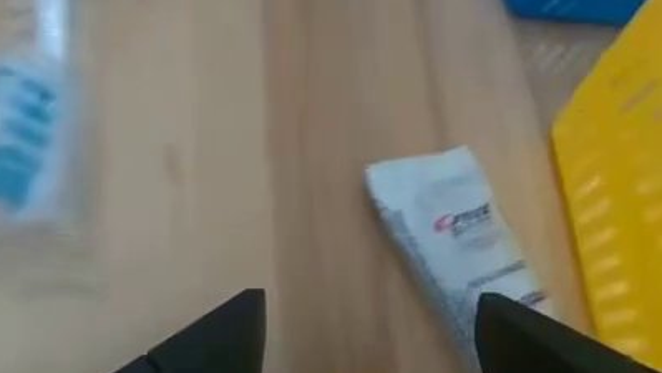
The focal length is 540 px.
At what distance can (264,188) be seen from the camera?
0.135 metres

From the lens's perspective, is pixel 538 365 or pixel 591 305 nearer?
pixel 538 365

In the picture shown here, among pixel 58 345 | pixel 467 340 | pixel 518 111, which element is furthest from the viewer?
pixel 518 111

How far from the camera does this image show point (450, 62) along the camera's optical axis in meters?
0.169

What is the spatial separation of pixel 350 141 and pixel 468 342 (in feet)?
0.196

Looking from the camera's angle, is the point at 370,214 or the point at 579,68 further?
the point at 579,68

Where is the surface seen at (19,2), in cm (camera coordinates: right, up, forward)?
(-7.6, 4.5, 13.4)

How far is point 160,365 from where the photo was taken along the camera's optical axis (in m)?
0.071

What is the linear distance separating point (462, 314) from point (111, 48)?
10.8 centimetres

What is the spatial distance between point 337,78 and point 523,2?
0.232 feet

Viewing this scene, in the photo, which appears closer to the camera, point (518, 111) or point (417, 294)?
point (417, 294)

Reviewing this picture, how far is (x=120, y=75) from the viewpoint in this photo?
0.135 m

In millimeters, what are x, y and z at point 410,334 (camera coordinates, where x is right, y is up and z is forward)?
(20, -36, 132)

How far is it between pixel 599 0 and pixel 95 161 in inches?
6.12

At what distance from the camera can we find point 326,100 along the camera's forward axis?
0.150m

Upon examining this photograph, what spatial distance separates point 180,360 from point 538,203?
0.120 metres

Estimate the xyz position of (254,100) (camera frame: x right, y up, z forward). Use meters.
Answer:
(-0.020, 0.022, 0.143)

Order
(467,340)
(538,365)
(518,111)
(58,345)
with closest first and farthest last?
(538,365), (58,345), (467,340), (518,111)

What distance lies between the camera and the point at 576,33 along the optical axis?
0.191 meters

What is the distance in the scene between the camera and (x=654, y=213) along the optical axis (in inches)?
4.93

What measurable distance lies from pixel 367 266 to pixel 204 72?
0.213ft

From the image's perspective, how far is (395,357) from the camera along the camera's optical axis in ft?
0.421

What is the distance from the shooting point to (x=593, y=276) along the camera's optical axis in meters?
0.146
